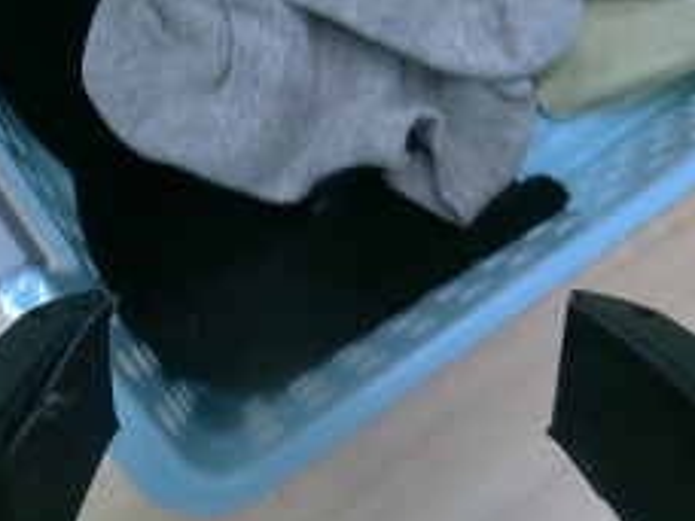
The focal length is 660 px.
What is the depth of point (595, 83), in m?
0.223
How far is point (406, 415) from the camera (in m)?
0.226
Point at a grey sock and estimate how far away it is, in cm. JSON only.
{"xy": [242, 89], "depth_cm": 20.1}
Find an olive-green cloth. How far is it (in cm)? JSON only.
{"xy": [653, 38], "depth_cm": 21.8}
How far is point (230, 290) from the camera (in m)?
0.203
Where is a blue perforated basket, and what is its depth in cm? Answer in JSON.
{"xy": [211, 446], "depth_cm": 15.6}
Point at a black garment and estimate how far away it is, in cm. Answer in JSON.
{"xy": [254, 281], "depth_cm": 20.6}
